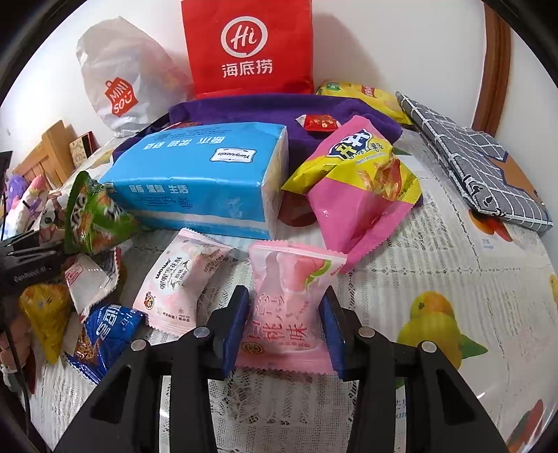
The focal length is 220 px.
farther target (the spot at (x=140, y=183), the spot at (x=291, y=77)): the spot at (x=291, y=77)
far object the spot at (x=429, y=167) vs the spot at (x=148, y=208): the spot at (x=429, y=167)
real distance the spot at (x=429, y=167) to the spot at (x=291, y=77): 0.257 metres
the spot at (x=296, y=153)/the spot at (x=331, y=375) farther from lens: the spot at (x=296, y=153)
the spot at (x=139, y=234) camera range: 0.161 metres
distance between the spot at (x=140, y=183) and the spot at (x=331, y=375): 0.167 metres
